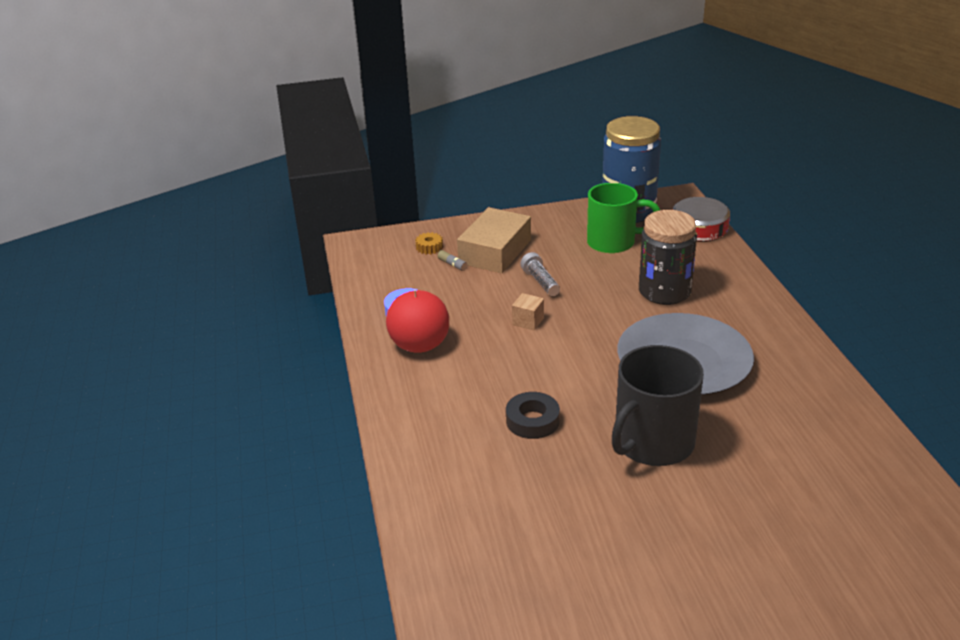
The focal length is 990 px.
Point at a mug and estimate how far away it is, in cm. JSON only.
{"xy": [613, 220], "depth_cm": 143.3}
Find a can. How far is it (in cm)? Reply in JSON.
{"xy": [706, 217], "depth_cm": 147.2}
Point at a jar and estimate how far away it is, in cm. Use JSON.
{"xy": [633, 158], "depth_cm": 146.5}
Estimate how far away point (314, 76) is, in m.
3.807
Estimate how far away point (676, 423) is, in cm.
106.2
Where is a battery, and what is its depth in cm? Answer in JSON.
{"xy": [452, 260], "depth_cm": 144.2}
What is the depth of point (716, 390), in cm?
116.9
